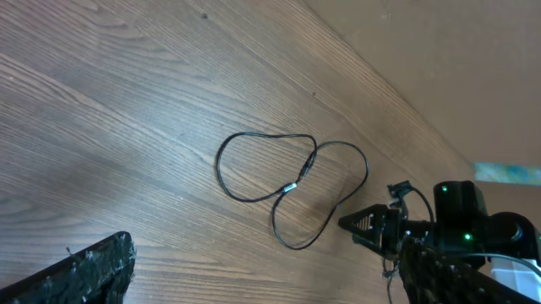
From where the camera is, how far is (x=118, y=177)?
40.9 cm

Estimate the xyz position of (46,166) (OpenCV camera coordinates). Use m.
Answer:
(-0.303, 0.019, 0.365)

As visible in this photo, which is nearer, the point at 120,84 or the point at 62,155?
the point at 62,155

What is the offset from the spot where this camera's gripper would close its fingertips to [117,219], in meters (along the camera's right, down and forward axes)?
(-0.230, 0.067, 0.315)

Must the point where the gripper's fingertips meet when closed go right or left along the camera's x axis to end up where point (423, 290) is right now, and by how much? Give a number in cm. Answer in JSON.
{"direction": "right", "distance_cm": 4.8}

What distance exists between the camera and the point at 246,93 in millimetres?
510

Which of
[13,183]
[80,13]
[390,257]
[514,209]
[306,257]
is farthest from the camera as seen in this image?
[514,209]

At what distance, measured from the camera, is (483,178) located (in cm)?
94.4

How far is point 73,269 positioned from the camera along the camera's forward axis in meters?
0.07

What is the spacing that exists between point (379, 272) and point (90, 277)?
782mm

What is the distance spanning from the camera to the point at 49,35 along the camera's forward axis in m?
0.36

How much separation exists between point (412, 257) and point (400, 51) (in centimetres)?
61.6

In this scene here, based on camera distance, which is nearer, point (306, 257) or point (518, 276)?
point (518, 276)

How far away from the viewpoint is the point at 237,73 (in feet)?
1.64

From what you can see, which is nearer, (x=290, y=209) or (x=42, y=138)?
(x=42, y=138)

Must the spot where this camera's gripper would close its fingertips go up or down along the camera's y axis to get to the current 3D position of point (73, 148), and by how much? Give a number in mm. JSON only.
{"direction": "up", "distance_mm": 40}

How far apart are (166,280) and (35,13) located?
1.393 feet

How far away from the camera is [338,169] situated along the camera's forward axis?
2.076ft

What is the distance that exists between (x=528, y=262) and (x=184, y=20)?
0.60 meters

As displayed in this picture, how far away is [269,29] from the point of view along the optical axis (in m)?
0.53

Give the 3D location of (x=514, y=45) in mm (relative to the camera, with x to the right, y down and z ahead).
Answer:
(425, -188, 476)

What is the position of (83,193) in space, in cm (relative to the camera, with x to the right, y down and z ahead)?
(-26.8, 5.9, 38.8)

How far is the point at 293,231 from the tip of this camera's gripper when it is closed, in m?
0.50

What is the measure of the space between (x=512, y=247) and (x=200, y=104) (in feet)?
1.65

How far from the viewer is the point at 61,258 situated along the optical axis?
1.236 ft

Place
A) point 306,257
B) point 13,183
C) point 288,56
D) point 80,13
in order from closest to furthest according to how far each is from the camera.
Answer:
1. point 13,183
2. point 80,13
3. point 288,56
4. point 306,257

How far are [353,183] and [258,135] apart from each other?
11.03 inches
